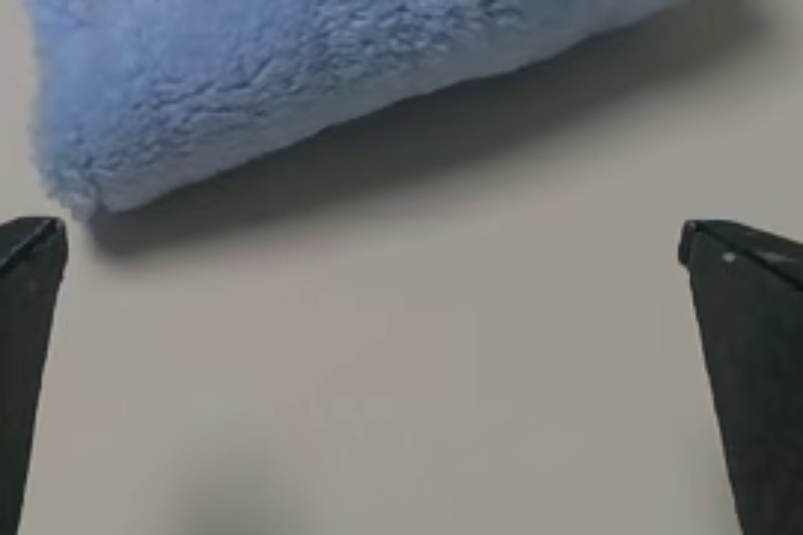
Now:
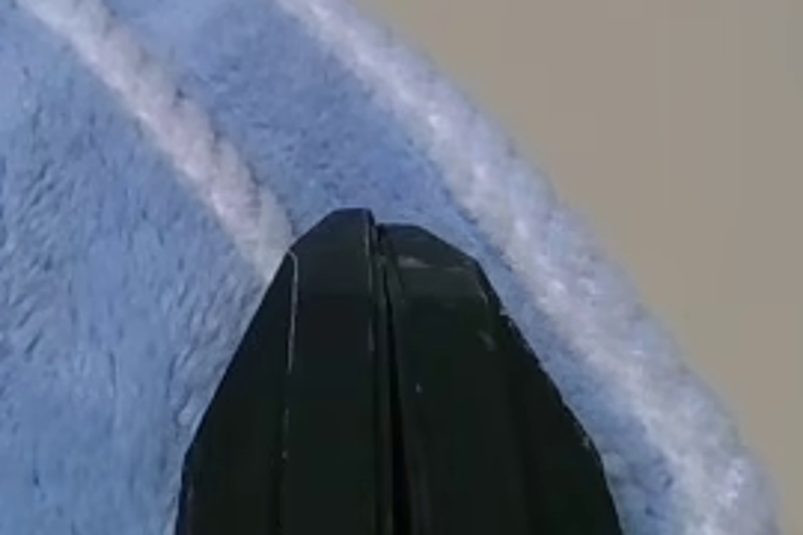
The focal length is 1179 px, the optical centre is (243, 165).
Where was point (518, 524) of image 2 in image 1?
on the gripper
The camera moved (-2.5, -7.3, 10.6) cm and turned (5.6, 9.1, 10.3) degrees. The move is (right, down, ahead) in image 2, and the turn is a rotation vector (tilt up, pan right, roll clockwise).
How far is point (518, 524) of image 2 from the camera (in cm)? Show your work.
Match in image 1: it moves with the camera, so can't triangulate
Depth ≈ 7.9 cm
